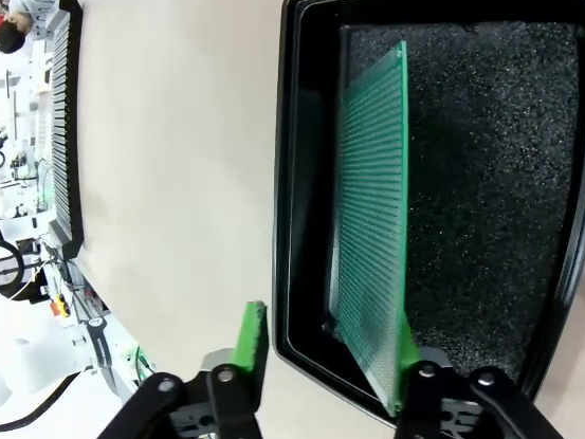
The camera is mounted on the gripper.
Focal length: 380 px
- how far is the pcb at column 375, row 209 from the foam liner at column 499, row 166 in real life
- roughly 50 mm
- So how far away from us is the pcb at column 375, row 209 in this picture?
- roughly 140 mm
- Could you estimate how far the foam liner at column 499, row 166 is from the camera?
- roughly 124 mm
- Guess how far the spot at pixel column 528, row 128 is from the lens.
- roughly 113 mm
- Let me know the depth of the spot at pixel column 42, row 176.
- roughly 1966 mm
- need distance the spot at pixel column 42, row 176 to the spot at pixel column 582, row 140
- roughly 2485 mm
